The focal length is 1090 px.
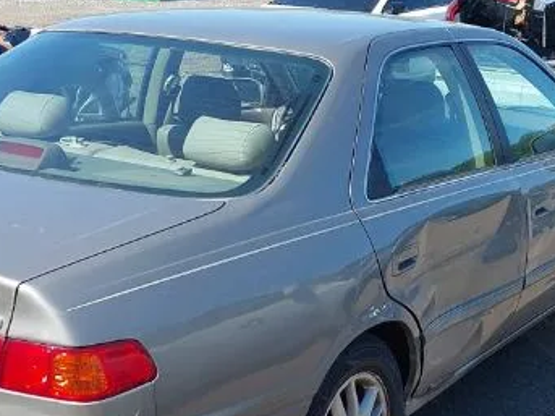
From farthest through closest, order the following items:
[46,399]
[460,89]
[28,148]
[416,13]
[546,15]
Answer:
[416,13], [546,15], [460,89], [28,148], [46,399]

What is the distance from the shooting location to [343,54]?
365cm

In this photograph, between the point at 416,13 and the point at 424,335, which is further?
the point at 416,13

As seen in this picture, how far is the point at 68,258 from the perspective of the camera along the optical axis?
260 cm

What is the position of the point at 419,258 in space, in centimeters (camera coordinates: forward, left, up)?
(354, -46, -16)

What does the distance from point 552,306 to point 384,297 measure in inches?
68.8

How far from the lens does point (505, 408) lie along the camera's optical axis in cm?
473

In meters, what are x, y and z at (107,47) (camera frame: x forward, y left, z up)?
(3.93, 0.60, 0.56)

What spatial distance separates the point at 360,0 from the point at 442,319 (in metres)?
9.14

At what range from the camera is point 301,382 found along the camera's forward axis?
2.98m

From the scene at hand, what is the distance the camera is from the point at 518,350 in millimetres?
5399

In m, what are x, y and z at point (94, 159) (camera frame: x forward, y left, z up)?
(3.33, 0.55, 0.14)

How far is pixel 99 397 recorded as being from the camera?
2.47m

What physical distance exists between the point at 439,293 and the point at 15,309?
1661 millimetres

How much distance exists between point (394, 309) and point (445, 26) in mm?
1460

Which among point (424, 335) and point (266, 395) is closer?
point (266, 395)

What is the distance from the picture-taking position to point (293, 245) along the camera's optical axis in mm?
3039

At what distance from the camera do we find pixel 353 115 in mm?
3481

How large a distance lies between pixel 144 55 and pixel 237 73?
1.34 ft

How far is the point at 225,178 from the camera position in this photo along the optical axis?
126 inches

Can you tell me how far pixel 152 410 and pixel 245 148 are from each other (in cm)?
100

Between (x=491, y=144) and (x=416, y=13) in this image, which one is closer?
(x=491, y=144)

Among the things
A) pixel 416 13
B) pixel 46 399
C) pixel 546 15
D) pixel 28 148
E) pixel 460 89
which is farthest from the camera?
pixel 416 13
